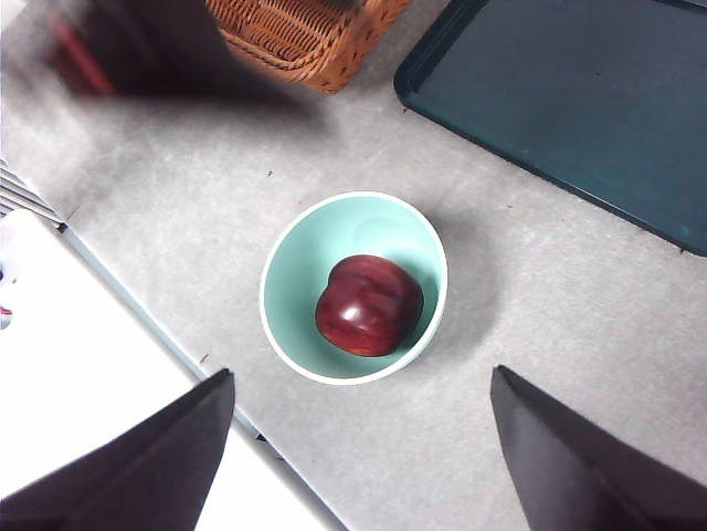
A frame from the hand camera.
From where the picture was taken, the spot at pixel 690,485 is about 7 centimetres away.
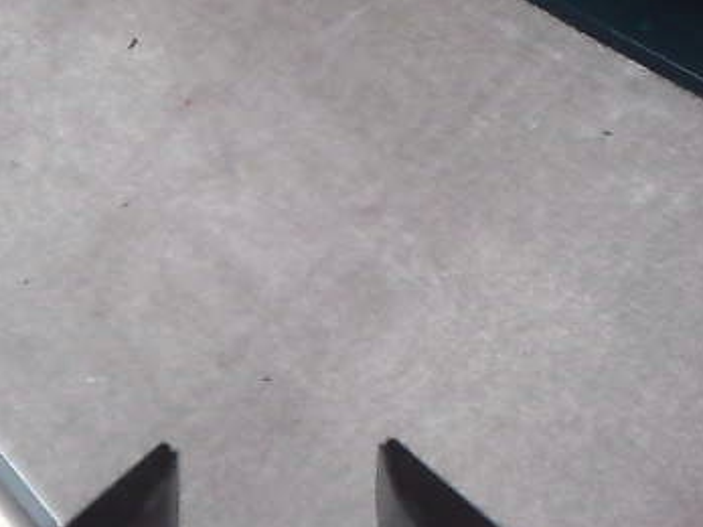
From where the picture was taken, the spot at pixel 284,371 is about 31 centimetres away.
